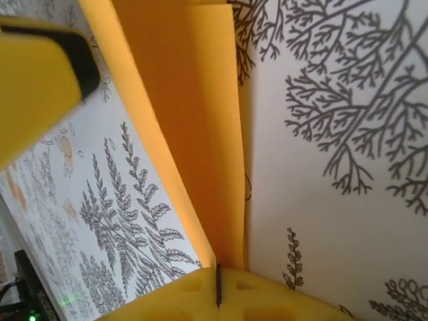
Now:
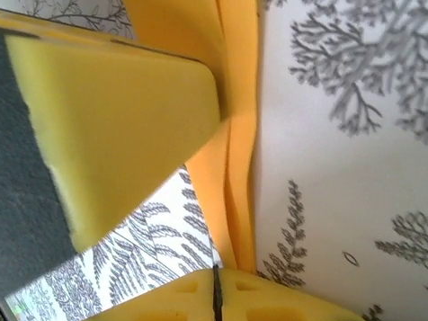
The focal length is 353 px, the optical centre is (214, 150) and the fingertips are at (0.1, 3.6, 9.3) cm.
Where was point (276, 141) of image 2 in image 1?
[273, 188]
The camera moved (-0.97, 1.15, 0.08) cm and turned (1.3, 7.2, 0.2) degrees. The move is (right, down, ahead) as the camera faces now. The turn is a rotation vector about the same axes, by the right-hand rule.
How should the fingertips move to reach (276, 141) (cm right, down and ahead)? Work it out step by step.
Match in image 1: (273, 188)
Lens distortion: small
Without the rotation = (273, 188) rotated by (-1.3, -7.2, -0.2) degrees = (228, 195)
Shift in y = 195 − 141 = 54 px
Pixels from centre = 195 − 150 = 45 px
Depth = (focal length × move down − pixels from centre × move ahead) / shift = (353 × 1.15 − 45 × 0.08) / 54 = (405.95 − 3.6) / 54 = 402.35 / 54 = 7.5 cm
Right of the camera = (x − centre x) × depth / focal length = (276 − 214) × 7.5 / 353 = 1.3 cm
Down from the camera = (y − centre y) × depth / focal length = (141 − 150) × 7.5 / 353 = -0.2 cm
From the fingertips = (right, down, depth) − fingertips = (1.3, -0.2, 7.5) − (0.1, 3.6, 9.3) = (1.2, -3.8, -1.8) cm
Is that point where the fingertips would close? no
